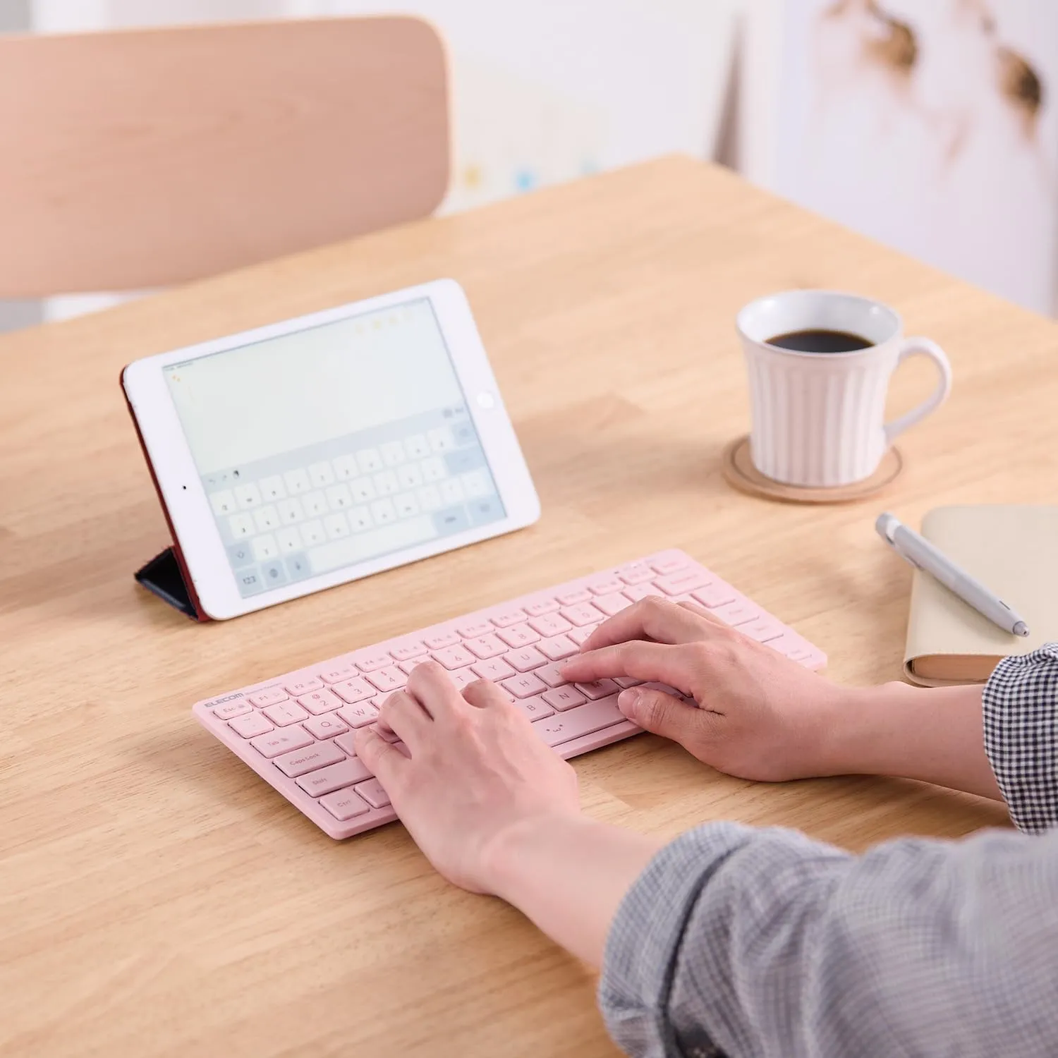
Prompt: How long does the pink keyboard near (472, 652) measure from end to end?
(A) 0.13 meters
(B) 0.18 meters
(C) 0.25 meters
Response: (C) 0.25 meters

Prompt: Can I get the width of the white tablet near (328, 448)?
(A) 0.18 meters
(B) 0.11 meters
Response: (A) 0.18 meters

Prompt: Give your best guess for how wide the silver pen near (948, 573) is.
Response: 0.01 meters

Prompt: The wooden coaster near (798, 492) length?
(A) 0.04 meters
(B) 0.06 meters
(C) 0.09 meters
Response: (C) 0.09 meters

